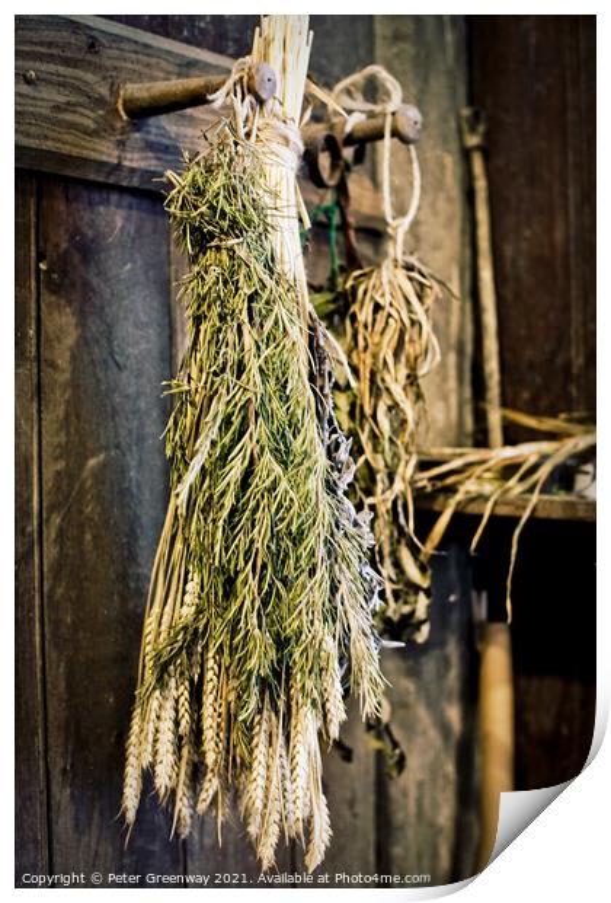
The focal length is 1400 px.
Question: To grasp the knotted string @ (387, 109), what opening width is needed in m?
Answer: Roughly 0.054 metres.

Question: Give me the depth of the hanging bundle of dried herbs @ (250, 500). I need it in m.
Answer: Roughly 0.957 metres.

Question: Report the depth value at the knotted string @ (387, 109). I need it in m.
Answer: Roughly 1.104 metres.

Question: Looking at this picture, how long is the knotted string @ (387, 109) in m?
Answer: Roughly 0.159 metres.

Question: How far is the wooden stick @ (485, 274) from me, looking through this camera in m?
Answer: Roughly 1.374 metres.

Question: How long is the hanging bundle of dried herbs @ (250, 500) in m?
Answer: Roughly 0.584 metres.

